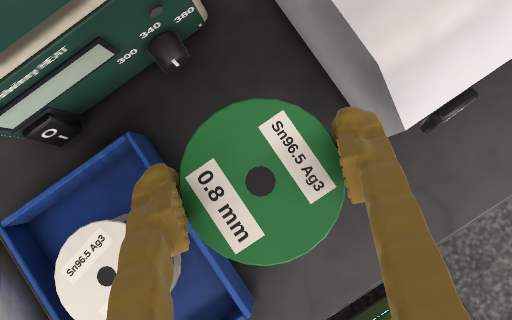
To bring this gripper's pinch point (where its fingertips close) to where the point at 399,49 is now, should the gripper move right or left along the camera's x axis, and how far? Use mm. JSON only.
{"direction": "right", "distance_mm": 57}

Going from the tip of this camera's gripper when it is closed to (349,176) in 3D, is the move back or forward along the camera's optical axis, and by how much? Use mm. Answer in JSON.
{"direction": "back", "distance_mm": 37}

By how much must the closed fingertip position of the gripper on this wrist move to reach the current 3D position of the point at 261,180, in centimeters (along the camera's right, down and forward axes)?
(0.1, 0.6, -1.2)

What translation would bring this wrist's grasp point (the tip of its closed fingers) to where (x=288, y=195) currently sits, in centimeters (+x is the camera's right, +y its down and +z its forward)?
(1.2, 1.2, -1.3)

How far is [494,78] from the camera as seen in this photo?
27.4 cm

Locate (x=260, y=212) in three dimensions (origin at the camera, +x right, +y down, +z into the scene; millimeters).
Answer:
(2, 20, 162)

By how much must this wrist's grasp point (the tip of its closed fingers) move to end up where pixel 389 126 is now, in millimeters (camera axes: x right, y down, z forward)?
(67, -19, 37)

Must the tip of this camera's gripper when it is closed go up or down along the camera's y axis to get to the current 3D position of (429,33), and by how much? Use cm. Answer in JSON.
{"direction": "up", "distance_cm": 5.3}

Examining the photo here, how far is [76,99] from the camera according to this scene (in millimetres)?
265

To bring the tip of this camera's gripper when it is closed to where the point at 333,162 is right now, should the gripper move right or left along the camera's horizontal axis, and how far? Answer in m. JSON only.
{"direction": "right", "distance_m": 0.029}

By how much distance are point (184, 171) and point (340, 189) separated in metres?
0.062

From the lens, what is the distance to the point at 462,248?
1.218m

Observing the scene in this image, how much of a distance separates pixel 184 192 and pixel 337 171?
61 mm

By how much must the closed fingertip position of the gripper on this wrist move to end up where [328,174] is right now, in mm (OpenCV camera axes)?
(27, 4, -14)

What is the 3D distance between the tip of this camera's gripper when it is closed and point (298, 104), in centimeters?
12.2

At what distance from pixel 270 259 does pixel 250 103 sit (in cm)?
6.1

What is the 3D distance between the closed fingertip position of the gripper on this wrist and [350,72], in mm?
78

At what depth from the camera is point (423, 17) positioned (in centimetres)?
16.7

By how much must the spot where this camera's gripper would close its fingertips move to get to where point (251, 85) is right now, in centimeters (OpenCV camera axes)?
(-0.4, -5.4, 11.6)

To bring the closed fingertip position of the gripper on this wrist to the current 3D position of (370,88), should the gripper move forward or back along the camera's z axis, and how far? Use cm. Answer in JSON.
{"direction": "forward", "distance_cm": 2.6}
